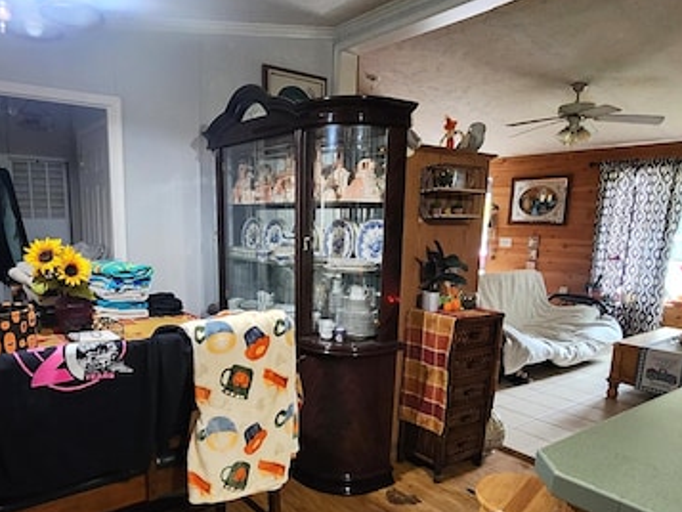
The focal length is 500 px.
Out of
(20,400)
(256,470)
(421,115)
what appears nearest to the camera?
(20,400)

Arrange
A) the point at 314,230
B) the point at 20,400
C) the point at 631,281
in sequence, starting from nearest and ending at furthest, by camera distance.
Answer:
the point at 20,400 → the point at 314,230 → the point at 631,281

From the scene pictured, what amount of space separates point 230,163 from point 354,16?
0.97 m

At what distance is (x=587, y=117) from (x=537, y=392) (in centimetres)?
211

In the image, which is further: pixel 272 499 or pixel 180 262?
pixel 180 262

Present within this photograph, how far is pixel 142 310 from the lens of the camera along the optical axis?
6.64 feet

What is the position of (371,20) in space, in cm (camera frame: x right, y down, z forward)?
(12, -116, 273)

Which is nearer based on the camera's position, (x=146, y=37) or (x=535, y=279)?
(x=146, y=37)

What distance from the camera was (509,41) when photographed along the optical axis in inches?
128

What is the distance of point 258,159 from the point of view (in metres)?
2.64

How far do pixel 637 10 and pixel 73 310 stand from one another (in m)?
2.99

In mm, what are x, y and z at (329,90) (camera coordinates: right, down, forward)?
(-100, -927, 3056)

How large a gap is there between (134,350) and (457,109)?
425 centimetres

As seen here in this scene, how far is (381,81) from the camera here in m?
3.98

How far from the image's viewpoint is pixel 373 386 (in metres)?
2.35

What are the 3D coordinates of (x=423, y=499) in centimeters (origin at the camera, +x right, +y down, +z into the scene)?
(37, 117, 234)

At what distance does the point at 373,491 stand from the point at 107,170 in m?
2.12

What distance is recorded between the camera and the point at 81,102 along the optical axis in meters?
2.43

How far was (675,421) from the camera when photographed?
3.66 feet

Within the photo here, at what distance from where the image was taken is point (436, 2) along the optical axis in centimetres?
245

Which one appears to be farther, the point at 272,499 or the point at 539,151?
the point at 539,151

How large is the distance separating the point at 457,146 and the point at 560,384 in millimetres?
2578

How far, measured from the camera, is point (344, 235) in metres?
2.44
